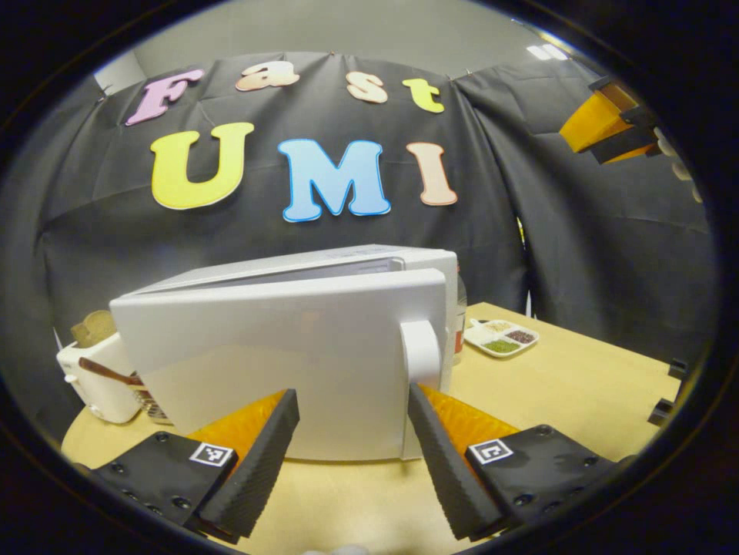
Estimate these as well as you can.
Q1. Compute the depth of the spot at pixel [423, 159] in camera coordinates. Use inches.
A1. around 33.0 inches

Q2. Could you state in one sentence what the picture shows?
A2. The picture shows a gripper in front of a white microwave oven on a wooden table, with colorful letters on a black curtain behind it.

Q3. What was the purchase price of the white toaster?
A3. The photo does not show its price.

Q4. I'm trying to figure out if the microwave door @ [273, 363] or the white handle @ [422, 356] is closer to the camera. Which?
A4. the white handle

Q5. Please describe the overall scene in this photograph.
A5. A white microwave oven with its door slightly open stands on a light wooden table, with a gripper's two black and orange fingers in front of it. A white toaster holding bread is to the left, and a white divided plate of food is to the right. Colorful letters reading "Fast UMI" are attached to a black curtain in the background.

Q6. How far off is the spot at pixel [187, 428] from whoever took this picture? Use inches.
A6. around 7.7 inches

